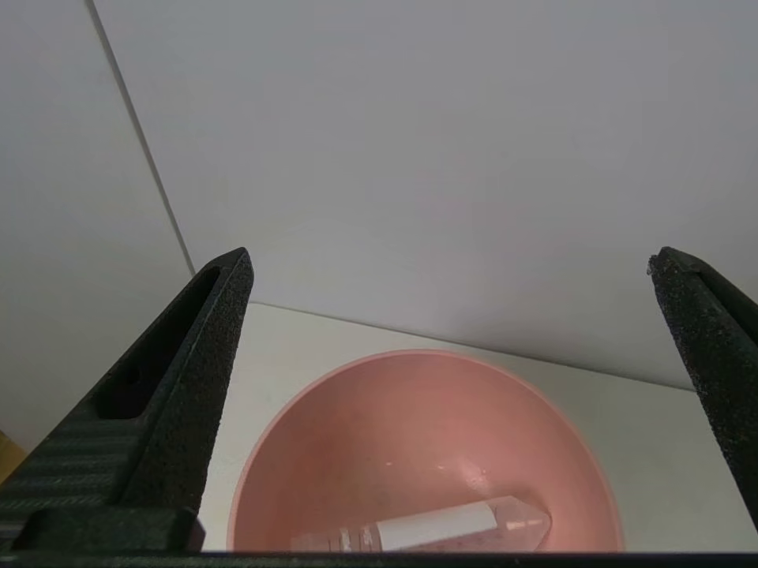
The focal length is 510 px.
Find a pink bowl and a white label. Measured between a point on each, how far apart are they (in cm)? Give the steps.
Pink bowl: at (420, 432), depth ≈ 26.7 cm
White label: at (466, 519), depth ≈ 22.9 cm
Difference in the image plane ≈ 3.5 cm
Depth difference = 26.7 - 22.9 = 3.8 cm
Total distance = √(difference in the image plane² + depth difference²) = √(3.5² + 3.8²) = 5.2 cm
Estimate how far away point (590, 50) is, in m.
0.198
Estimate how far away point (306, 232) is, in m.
0.302
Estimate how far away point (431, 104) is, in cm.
22.9
